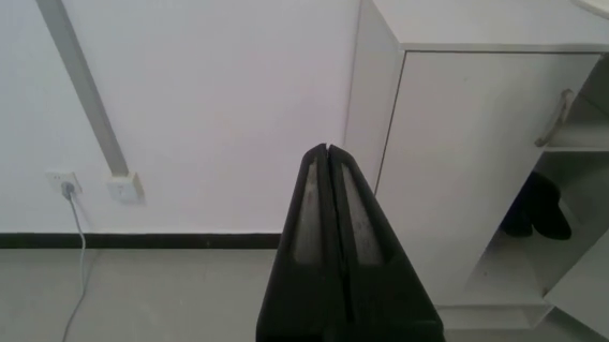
Input: Is point (235, 135) farther from the camera than the pale shelf @ (600, 136)? Yes or no?
Output: Yes.
Input: Is the slim curved handle @ (555, 119) farther from the camera than point (142, 313)? Yes or no?
Output: No.
Input: Is point (73, 262) farther from the camera than point (608, 29)? Yes or no?
Output: Yes.
